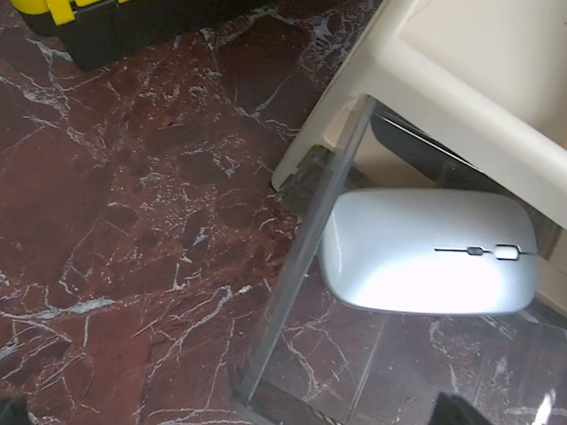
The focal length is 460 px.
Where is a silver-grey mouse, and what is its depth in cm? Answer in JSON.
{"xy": [419, 250], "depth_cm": 21.6}
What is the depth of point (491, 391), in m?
0.389
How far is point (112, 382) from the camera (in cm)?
37.0
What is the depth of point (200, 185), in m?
0.414
